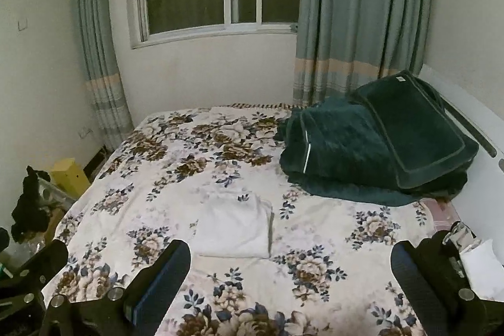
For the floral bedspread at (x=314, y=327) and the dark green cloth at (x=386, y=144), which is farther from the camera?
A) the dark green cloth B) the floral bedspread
A) the dark green cloth
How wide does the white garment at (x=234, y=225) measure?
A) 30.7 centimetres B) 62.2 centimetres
A) 30.7 centimetres
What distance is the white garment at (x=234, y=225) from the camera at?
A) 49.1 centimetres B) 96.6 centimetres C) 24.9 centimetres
B) 96.6 centimetres
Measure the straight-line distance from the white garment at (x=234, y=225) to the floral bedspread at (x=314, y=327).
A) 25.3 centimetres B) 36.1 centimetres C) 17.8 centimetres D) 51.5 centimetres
D) 51.5 centimetres
